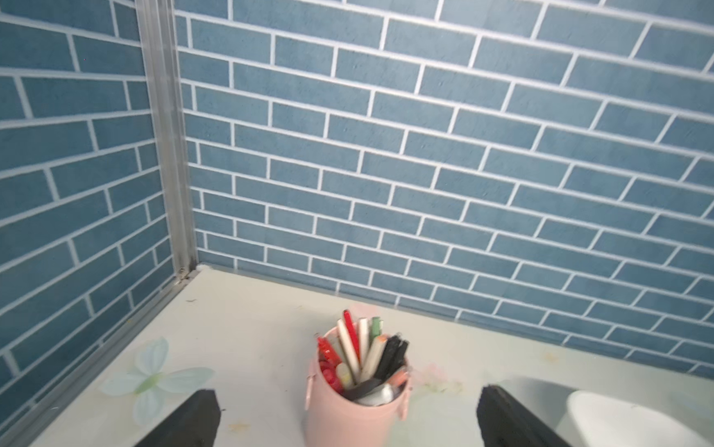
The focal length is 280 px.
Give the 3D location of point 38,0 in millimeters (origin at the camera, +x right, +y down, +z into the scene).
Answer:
(-309, -203, 265)

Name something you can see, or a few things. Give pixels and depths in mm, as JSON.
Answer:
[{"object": "pink cup", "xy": [346, 423], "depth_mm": 239}]

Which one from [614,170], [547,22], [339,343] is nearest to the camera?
[339,343]

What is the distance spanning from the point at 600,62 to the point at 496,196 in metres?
0.19

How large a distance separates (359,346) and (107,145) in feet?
1.34

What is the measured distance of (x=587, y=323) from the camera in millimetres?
525

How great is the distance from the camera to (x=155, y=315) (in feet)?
1.33

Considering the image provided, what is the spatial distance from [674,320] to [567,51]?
0.49m

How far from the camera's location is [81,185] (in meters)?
0.33

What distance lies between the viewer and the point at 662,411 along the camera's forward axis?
443 millimetres

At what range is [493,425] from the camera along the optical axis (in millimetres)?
81

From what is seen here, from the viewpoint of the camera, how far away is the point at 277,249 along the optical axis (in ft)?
1.74

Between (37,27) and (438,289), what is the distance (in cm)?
61.1

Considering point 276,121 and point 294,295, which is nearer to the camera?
point 276,121

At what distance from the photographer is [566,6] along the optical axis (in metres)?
0.36

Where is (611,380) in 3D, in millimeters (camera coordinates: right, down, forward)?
(429, 248, 471)

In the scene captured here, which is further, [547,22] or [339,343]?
[547,22]

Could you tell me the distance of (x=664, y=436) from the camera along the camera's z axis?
0.33 meters
